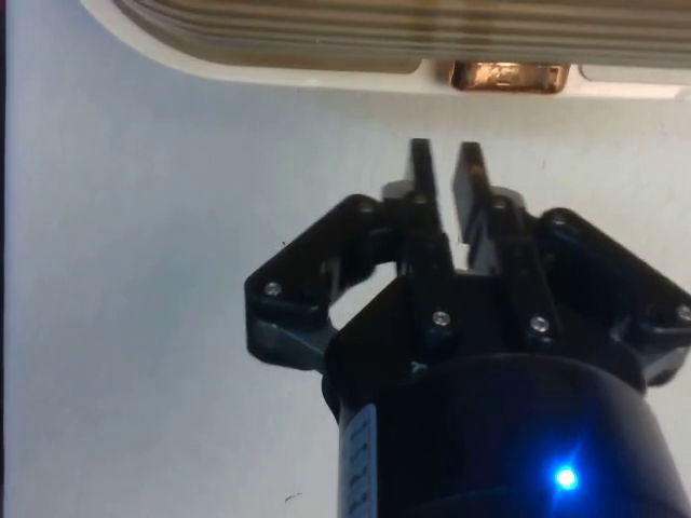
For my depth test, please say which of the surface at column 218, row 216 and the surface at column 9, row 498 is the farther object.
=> the surface at column 9, row 498
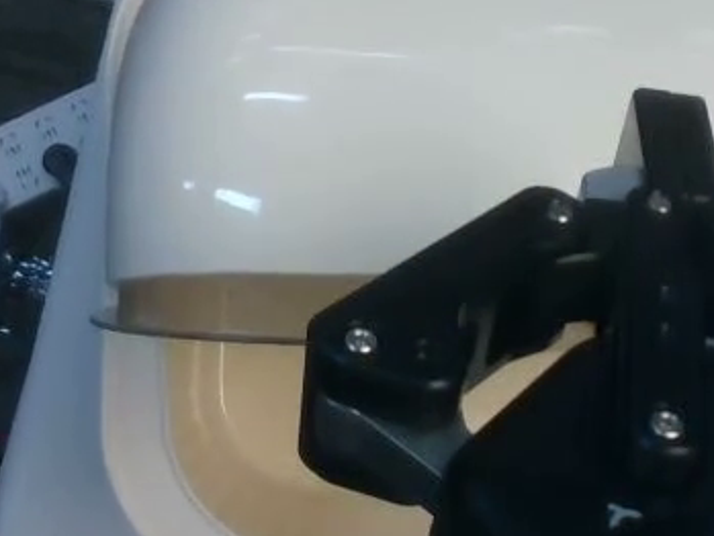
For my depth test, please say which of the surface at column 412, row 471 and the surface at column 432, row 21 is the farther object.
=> the surface at column 432, row 21
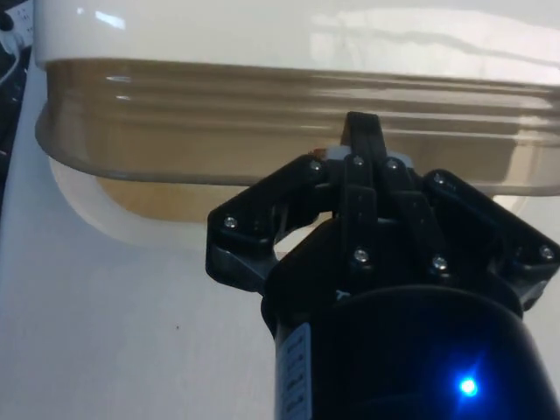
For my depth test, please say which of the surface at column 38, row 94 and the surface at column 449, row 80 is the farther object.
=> the surface at column 38, row 94
